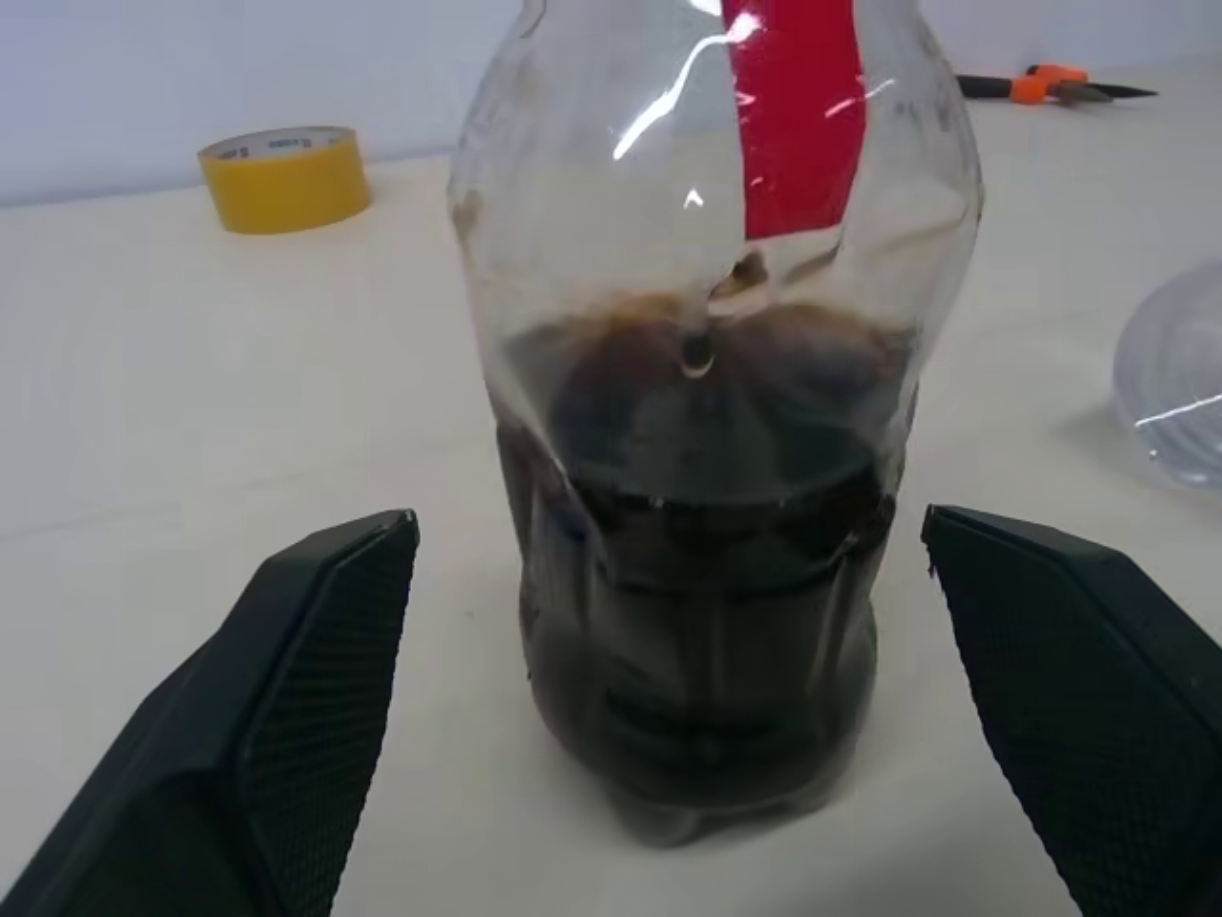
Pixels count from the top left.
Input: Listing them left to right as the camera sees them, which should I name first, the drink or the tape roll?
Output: the tape roll
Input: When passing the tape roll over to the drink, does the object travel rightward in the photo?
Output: yes
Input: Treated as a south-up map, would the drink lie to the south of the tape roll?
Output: no
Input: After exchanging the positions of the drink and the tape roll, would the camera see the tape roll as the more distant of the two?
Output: no
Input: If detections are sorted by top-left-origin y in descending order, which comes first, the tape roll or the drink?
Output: the drink
